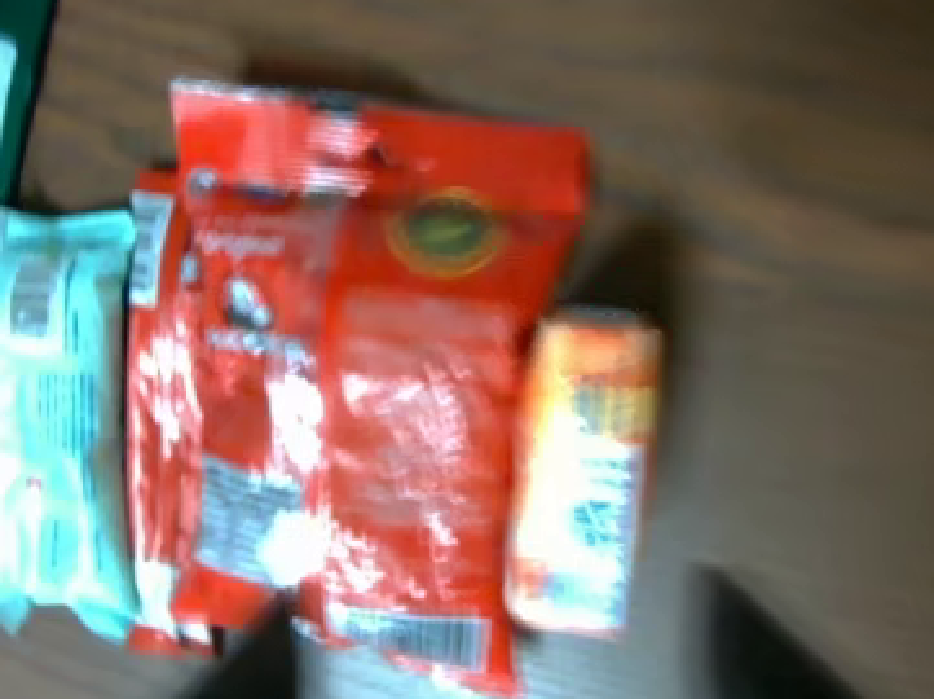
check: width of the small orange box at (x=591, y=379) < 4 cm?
yep
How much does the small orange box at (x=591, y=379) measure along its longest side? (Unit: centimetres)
7.6 cm
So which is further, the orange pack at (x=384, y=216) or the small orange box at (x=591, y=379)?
the orange pack
